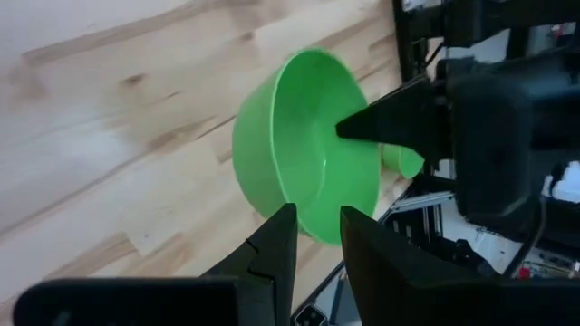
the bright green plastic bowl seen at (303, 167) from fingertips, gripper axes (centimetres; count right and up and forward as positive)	-0.3, -2.4, 11.7
